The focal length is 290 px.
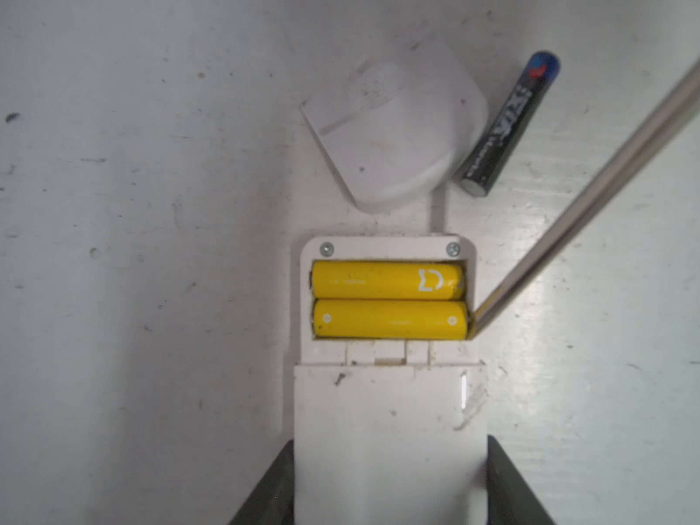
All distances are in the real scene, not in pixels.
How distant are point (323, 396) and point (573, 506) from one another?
90mm

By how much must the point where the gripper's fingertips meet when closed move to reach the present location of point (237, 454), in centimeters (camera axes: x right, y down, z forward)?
(-4.6, 0.3, 0.9)

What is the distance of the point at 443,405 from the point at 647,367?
7.2 centimetres

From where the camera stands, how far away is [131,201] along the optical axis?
0.108 meters

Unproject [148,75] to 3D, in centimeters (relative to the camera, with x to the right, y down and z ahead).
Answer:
(-6.6, -5.8, 11.0)

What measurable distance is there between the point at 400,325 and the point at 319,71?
82mm

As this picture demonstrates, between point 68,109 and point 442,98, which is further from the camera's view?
point 68,109

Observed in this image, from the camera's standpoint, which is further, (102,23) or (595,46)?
(102,23)

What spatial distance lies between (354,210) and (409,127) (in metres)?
0.029

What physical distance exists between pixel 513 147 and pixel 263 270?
0.087 m

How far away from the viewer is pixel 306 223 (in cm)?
10.1

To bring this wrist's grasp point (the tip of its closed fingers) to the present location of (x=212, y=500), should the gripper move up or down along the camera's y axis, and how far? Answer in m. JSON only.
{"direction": "down", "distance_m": 0.018}

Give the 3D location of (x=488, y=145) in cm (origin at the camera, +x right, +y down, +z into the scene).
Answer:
(4.2, -3.2, 8.7)

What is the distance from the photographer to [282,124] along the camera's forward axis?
0.103 meters

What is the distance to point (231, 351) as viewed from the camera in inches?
3.99

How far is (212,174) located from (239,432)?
0.267 ft

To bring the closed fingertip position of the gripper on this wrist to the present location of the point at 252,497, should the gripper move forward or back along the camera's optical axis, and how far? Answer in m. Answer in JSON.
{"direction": "back", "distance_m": 0.025}

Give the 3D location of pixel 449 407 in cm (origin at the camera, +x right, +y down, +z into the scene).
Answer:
(2.7, 3.6, 7.4)

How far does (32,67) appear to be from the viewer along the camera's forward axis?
0.114 m

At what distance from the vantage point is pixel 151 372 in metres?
0.104

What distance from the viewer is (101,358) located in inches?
4.19

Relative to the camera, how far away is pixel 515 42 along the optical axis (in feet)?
0.313

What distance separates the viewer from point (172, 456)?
0.334 ft

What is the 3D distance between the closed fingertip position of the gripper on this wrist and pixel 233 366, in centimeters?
5.4
